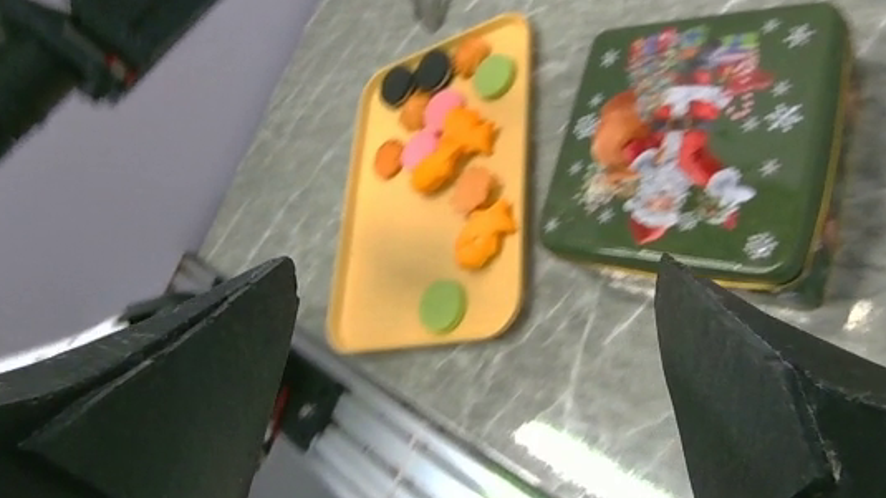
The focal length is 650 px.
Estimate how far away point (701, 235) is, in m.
0.361
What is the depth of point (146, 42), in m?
0.401
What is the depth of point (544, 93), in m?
0.568
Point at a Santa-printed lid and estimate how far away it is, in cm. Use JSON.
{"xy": [701, 149], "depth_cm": 38.2}
